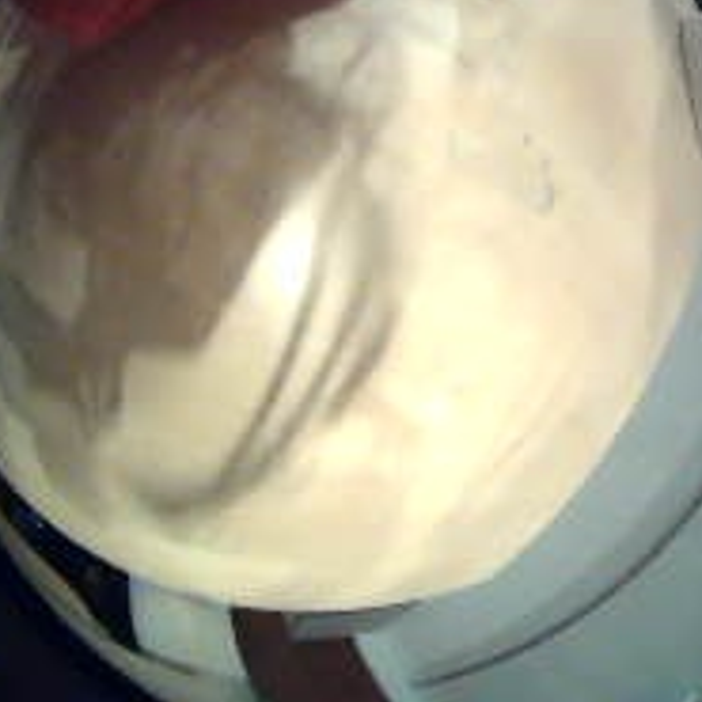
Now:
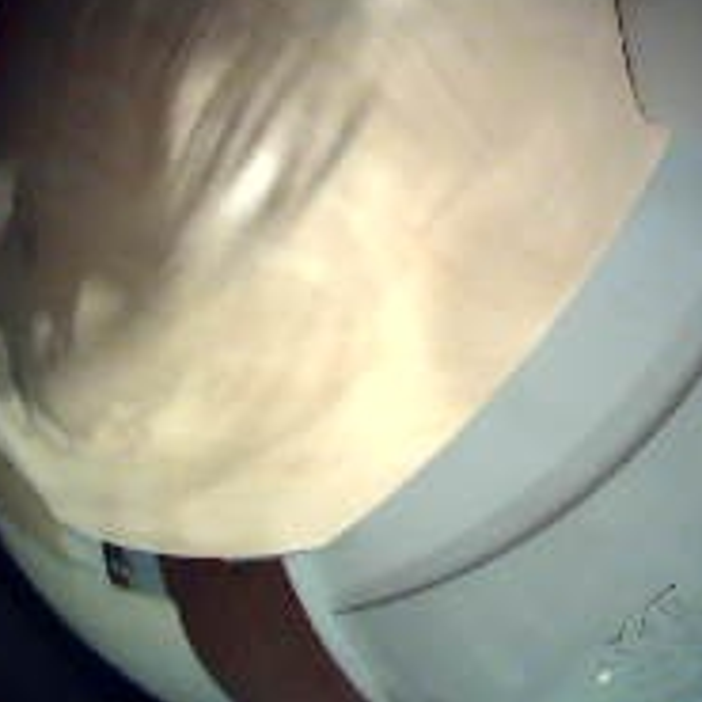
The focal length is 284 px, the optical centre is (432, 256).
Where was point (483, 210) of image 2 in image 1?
[668, 218]
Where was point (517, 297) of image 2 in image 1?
[674, 276]
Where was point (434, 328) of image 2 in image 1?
[651, 289]
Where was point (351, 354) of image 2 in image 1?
[630, 299]
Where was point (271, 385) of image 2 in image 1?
[604, 318]
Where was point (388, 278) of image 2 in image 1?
[646, 251]
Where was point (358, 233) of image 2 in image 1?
[643, 224]
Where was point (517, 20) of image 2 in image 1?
[671, 131]
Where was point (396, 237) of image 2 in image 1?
[650, 228]
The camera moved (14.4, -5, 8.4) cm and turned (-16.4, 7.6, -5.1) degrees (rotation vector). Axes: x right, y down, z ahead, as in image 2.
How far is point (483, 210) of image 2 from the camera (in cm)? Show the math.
Match in image 1: (668, 218)
Lens distortion: too large to triangulate
Estimated depth ≈ 10.7 cm
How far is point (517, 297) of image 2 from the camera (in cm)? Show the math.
Match in image 1: (674, 276)
Lens distortion: too large to triangulate
Estimated depth ≈ 15.2 cm
